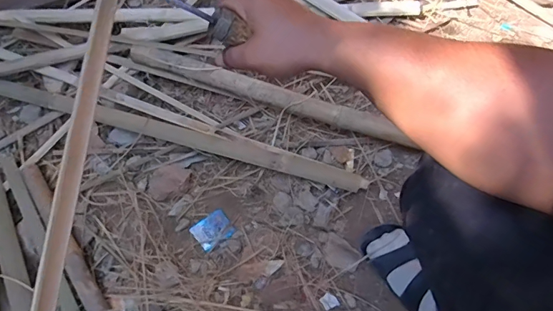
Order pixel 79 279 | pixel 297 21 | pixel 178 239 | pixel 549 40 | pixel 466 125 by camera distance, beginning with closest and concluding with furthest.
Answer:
pixel 466 125, pixel 297 21, pixel 79 279, pixel 178 239, pixel 549 40

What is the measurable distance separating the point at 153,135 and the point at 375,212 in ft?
1.503

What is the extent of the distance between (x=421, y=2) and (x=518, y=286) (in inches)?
29.97

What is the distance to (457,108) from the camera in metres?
0.317

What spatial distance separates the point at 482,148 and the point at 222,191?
588 mm

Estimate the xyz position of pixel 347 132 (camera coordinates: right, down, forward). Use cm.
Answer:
(14.3, -4.7, 84.7)

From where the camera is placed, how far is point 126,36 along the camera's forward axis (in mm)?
855

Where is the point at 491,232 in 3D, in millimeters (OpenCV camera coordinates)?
(185, 66, 361)

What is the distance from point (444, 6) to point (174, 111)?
639mm

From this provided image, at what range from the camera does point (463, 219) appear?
14.78 inches

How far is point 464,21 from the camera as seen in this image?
93.6 centimetres

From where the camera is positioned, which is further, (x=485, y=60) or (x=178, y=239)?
(x=178, y=239)

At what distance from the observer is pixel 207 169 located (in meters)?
0.847

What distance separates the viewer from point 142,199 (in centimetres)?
82.4

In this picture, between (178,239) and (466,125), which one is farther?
(178,239)

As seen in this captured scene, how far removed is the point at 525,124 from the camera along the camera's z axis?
0.292 m

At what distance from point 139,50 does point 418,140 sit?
672mm

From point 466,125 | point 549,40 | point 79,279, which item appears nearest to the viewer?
point 466,125

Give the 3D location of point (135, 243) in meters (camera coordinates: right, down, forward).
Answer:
(-0.263, 0.163, 0.778)

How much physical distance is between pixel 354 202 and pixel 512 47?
0.531m

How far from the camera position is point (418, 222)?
0.405 metres

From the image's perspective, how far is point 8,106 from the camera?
865 millimetres
